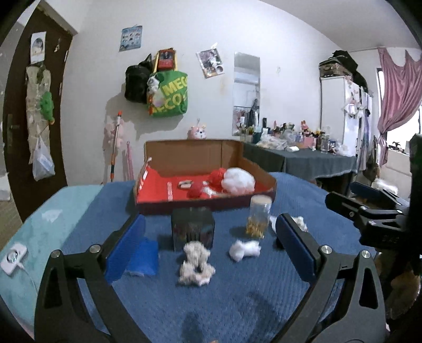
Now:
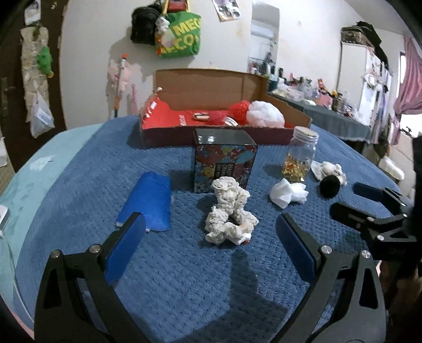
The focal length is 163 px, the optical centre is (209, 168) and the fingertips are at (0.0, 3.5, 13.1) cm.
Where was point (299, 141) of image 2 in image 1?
[254, 210]
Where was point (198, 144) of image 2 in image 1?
[173, 221]
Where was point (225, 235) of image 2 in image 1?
[190, 279]
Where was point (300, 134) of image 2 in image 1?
[254, 205]
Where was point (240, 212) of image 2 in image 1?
[203, 264]
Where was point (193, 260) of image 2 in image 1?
[171, 293]
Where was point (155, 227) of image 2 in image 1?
[147, 272]
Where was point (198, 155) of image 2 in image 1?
[174, 228]
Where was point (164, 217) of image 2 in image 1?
[153, 267]
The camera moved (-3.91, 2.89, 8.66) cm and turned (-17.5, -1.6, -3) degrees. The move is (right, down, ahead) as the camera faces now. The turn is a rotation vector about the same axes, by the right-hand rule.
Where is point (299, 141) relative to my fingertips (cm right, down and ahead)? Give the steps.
Match in image 1: (254, 210)
Lens distortion: too large to triangulate
Estimated depth ≈ 20.3 cm
Right of the camera ≈ 12.6 cm
Down from the camera ≈ -3.8 cm
From the fingertips = (right, down, depth) − fingertips = (12.6, -3.8, 20.3) − (0.0, 3.5, 13.1) = (12.6, -7.3, 7.2) cm
Would the fingertips close on that exact spot? no
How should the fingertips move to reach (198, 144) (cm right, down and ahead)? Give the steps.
Match in image 1: (173, 221)
Lens distortion: too large to triangulate
Estimated depth ≈ 15.8 cm
Right of the camera = (x − centre x) × depth / focal length = (198 − 209) × 15.8 / 163 = -1.1 cm
Down from the camera = (y − centre y) × depth / focal length = (144 − 168) × 15.8 / 163 = -2.3 cm
From the fingertips = (right, down, depth) − fingertips = (-1.1, -2.3, 15.8) − (0.0, 3.5, 13.1) = (-1.1, -5.8, 2.7) cm
Would the fingertips close on that exact spot? no
